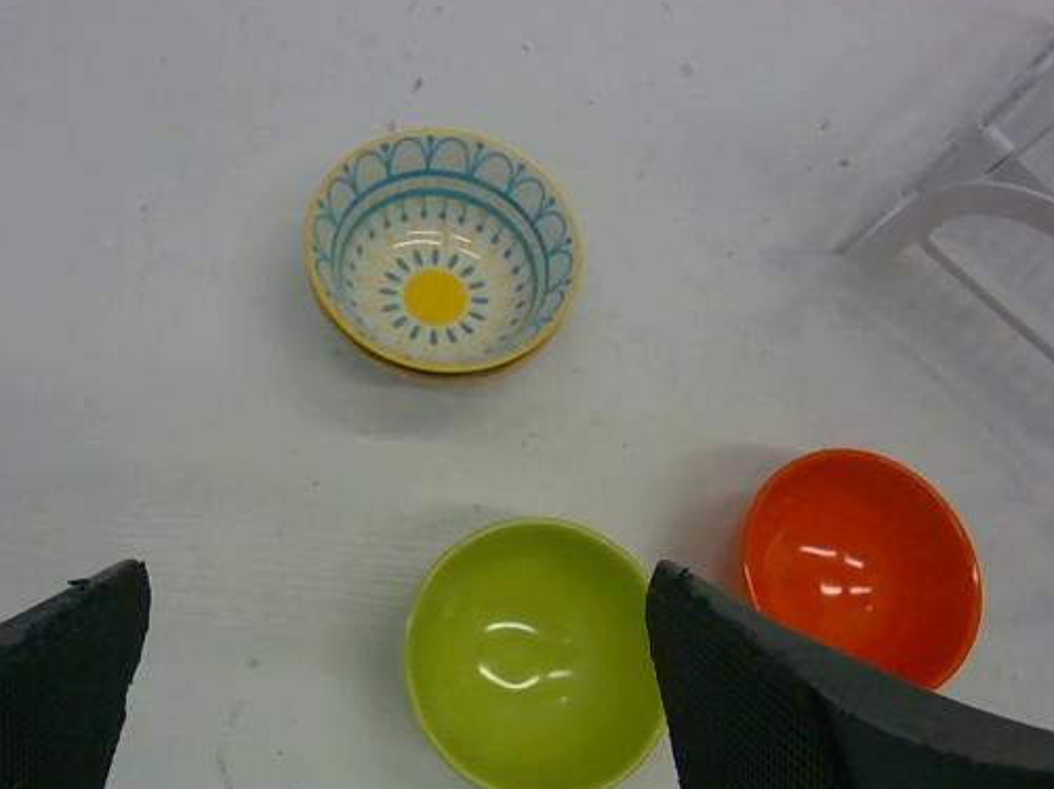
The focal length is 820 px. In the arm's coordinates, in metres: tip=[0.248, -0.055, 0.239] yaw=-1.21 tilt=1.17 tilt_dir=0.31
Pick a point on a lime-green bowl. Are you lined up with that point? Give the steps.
Lime-green bowl: at (531, 672)
Spot straight below the gripper: (345, 704)
Error right in the image ≈ 0.080 m
Error up in the image ≈ 0.014 m
Image right, in the arm's axes = (cos(yaw), sin(yaw)) = (cos(-1.21), sin(-1.21)) = (0.353, -0.936)
Image up, in the arm's axes = (-sin(yaw), cos(yaw)) = (0.936, 0.353)
Move = error right × image right + error up × image up = 0.080 × (0.353, -0.936) + 0.014 × (0.936, 0.353) = (0.041, -0.070) m
Target = tip + move = (0.248, -0.055) + (0.041, -0.070) = (0.289, -0.125) m
Length of the move = √(0.041² + (-0.070)²) = 0.081 m
Lined up (within 0.02 m)? 0.081 ≥ 0.02, so no
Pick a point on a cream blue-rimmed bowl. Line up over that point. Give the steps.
Cream blue-rimmed bowl: at (442, 240)
Spot straight below the gripper: (345, 704)
Error right in the image ≈ 0.038 m
Error up in the image ≈ 0.220 m
Image right, in the arm's axes = (cos(yaw), sin(yaw)) = (cos(-1.21), sin(-1.21)) = (0.353, -0.936)
Image up, in the arm's axes = (-sin(yaw), cos(yaw)) = (0.936, 0.353)
Move = error right × image right + error up × image up = 0.038 × (0.353, -0.936) + 0.220 × (0.936, 0.353) = (0.219, 0.042) m
Target = tip + move = (0.248, -0.055) + (0.219, 0.042) = (0.467, -0.013) m
Length of the move = √(0.219² + 0.042²) = 0.223 m
Lined up to begin with (within 0.02 m)? 0.223 ≥ 0.02, so no
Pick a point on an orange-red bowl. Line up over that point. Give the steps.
Orange-red bowl: at (857, 552)
Spot straight below the gripper: (345, 704)
Error right in the image ≈ 0.238 m
Error up in the image ≈ 0.070 m
Image right, in the arm's axes = (cos(yaw), sin(yaw)) = (cos(-1.21), sin(-1.21)) = (0.353, -0.936)
Image up, in the arm's axes = (-sin(yaw), cos(yaw)) = (0.936, 0.353)
Move = error right × image right + error up × image up = 0.238 × (0.353, -0.936) + 0.070 × (0.936, 0.353) = (0.150, -0.198) m
Target = tip + move = (0.248, -0.055) + (0.150, -0.198) = (0.398, -0.253) m
Length of the move = √(0.150² + (-0.198)²) = 0.248 m
Lined up to begin with (within 0.02 m)? 0.248 ≥ 0.02, so no
